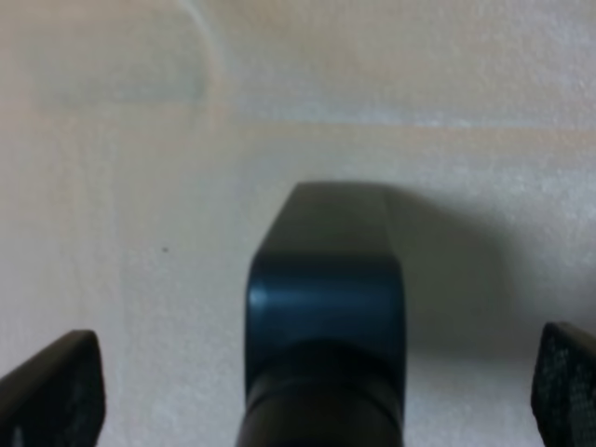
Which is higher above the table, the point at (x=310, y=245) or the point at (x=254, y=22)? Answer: The point at (x=310, y=245)
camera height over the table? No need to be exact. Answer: 8 in
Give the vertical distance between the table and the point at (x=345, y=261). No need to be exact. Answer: 4 in
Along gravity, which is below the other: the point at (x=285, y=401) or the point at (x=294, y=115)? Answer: The point at (x=294, y=115)
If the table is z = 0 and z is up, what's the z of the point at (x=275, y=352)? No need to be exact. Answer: 4 in
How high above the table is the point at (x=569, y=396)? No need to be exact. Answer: 5 in
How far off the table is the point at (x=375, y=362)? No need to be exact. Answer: 4 in
